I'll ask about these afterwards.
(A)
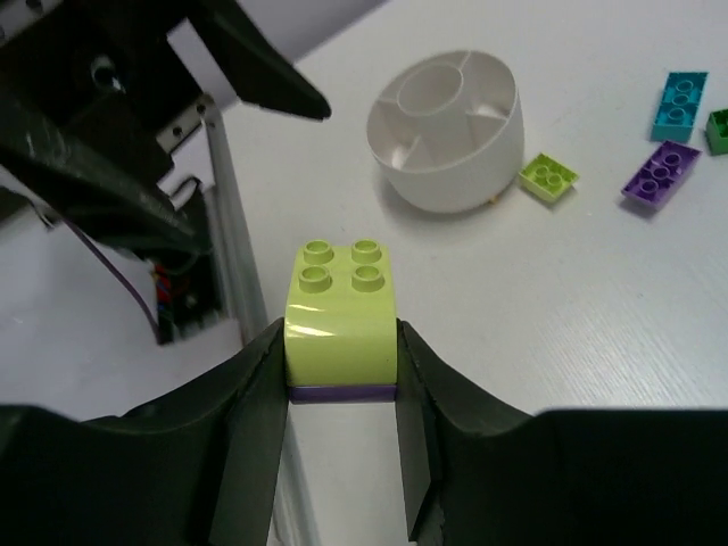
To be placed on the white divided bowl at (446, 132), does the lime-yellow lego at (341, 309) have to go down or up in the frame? up
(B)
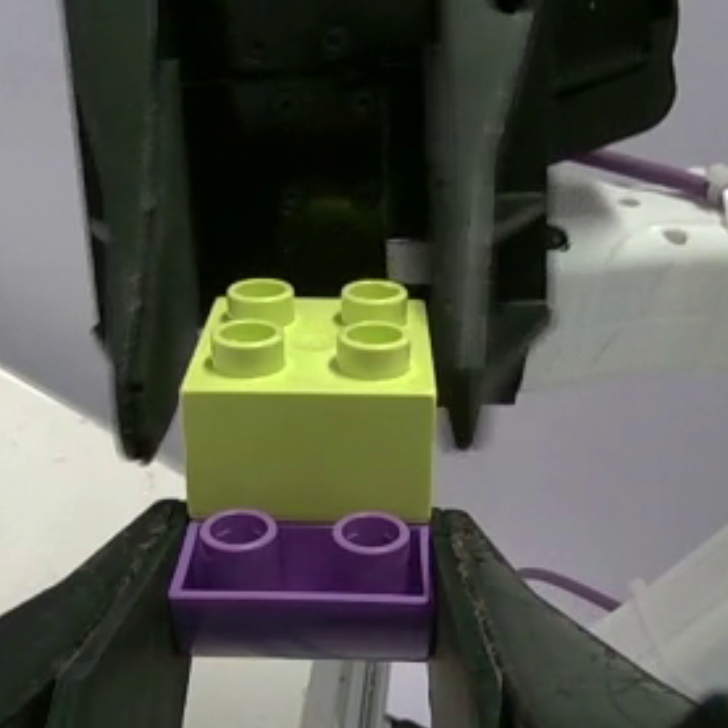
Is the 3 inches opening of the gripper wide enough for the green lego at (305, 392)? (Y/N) Y
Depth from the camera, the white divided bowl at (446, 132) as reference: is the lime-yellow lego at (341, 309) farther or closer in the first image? closer
